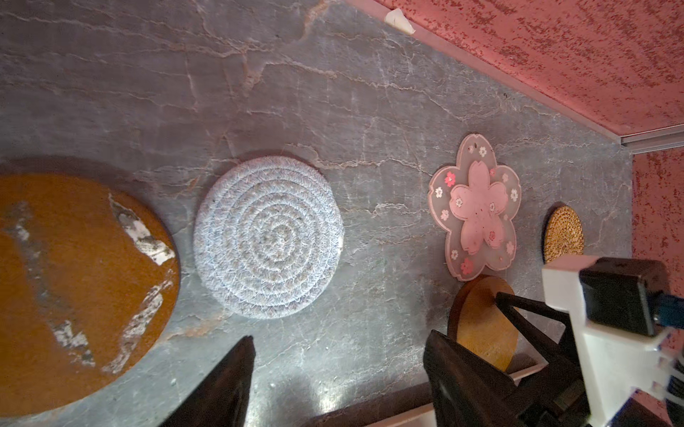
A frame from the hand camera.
Dragging a cursor across the photo from the right edge to the left edge, which would it pass first, the brown disc or the grey woven round?

the brown disc

Suppose the brown disc is dragged straight away from the grey woven round. Which way does it move in the camera's view, right or left?

right

If each object's y is its pixel distance from the top edge of the image, which is nearer zero, the brown disc or the grey woven round?

the grey woven round

Should the photographer's focus distance for the grey woven round be set nearer or farther compared with that for the brown disc?

nearer

